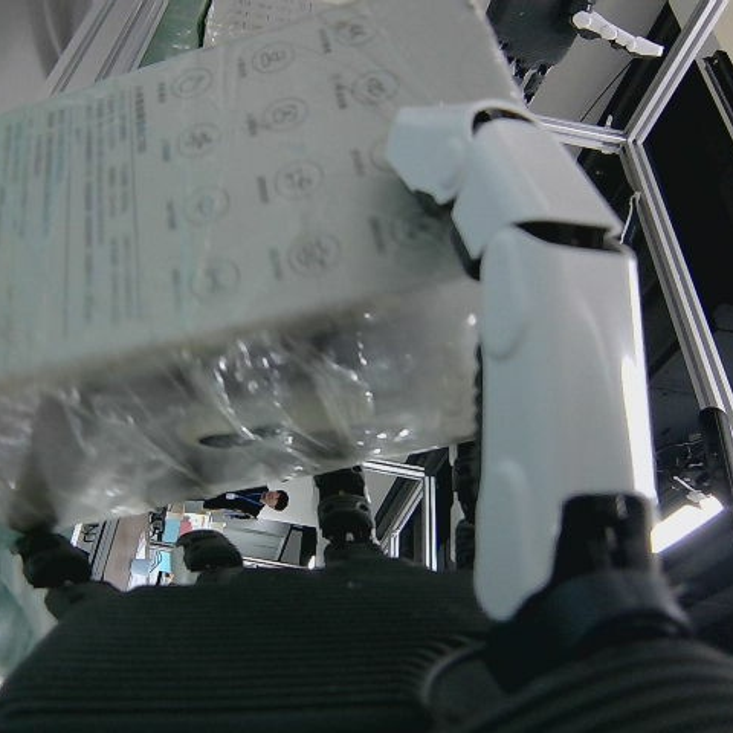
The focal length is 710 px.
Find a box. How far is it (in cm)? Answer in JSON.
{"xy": [158, 286], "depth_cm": 13.8}
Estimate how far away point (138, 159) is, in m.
0.156
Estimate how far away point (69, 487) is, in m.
0.178
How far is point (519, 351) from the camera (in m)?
0.086
